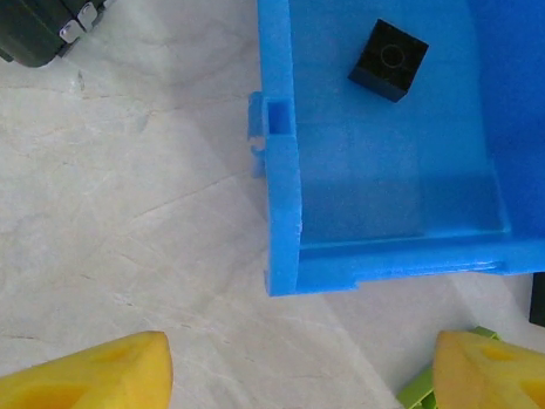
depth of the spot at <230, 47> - 26.5 cm
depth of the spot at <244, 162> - 26.2 cm
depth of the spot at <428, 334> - 26.4 cm
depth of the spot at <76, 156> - 25.6 cm
